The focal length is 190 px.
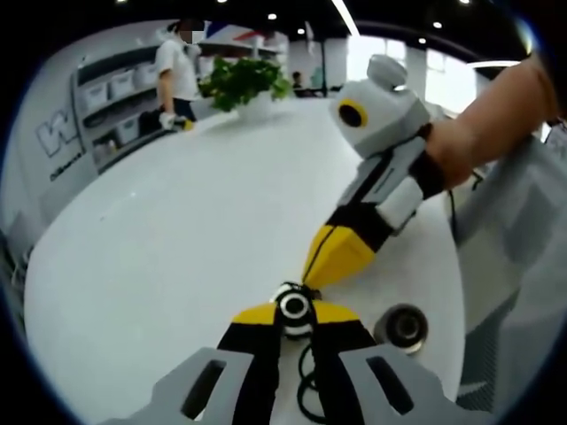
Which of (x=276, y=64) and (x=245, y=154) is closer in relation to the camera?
(x=245, y=154)

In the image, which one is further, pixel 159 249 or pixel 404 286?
pixel 159 249

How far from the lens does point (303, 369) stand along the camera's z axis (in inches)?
3.93

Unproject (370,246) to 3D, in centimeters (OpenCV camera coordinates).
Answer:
(4.8, 1.7, 10.5)

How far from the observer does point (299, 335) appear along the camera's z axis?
11.0 centimetres

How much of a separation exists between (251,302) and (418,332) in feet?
0.44

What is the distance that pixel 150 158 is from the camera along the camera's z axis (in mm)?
520

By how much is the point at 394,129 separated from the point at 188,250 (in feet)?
0.76

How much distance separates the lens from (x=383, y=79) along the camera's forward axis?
10.0 centimetres

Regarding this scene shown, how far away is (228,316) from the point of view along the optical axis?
134 millimetres

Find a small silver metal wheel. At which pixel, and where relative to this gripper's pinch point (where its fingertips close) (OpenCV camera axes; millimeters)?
[292,306], offset (-2, 1, 1)

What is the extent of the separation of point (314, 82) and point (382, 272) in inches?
85.46

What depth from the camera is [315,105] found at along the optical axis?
40.72 inches

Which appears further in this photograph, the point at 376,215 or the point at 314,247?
the point at 314,247

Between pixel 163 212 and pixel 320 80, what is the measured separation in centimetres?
204.0

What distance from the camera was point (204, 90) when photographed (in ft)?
1.83

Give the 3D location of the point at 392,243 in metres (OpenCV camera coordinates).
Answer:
(0.110, 0.028, 0.182)

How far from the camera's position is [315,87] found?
1694mm
